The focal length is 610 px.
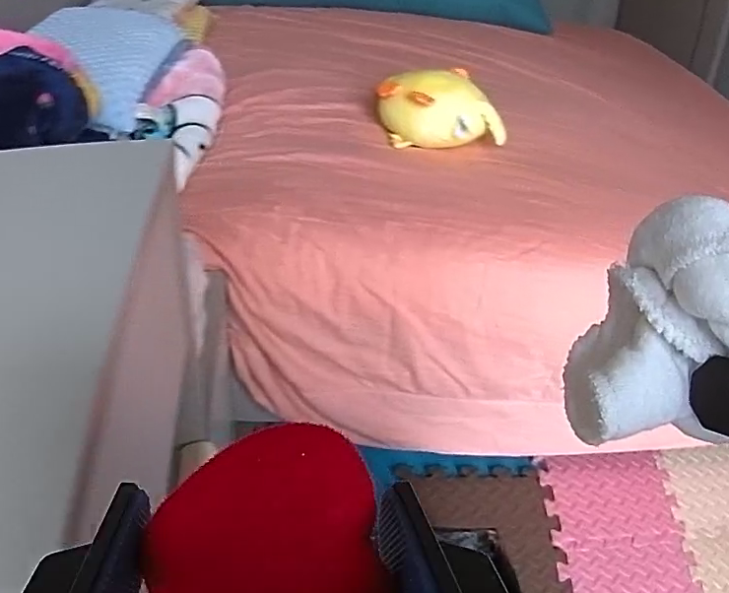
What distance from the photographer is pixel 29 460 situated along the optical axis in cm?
18.9

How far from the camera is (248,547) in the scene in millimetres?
95

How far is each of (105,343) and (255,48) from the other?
1288 mm

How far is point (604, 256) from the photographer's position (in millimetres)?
862

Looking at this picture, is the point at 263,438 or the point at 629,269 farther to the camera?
the point at 629,269

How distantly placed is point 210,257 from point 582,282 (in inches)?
20.85

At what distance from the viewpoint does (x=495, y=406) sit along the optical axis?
38.34 inches

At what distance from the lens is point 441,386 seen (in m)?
0.935

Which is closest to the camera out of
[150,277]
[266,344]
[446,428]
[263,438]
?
[263,438]

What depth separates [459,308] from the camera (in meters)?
0.856

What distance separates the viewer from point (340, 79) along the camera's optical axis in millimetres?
1233

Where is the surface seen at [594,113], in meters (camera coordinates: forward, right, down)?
(1.287, 0.534, -0.423)

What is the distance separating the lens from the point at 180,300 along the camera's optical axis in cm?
42.9

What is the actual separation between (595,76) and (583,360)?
5.353 ft

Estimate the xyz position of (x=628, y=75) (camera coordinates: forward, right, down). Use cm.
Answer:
(159.9, 79.1, -66.0)

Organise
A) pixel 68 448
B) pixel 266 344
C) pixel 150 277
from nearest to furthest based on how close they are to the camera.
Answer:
1. pixel 68 448
2. pixel 150 277
3. pixel 266 344

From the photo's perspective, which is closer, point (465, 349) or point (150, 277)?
point (150, 277)

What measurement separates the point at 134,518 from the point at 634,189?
1.098m

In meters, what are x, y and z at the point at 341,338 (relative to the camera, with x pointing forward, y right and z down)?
(0.860, -0.033, 0.059)

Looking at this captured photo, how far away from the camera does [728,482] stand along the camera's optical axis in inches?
44.21

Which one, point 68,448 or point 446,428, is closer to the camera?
point 68,448

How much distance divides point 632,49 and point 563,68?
624 millimetres

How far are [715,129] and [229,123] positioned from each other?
123.6 centimetres
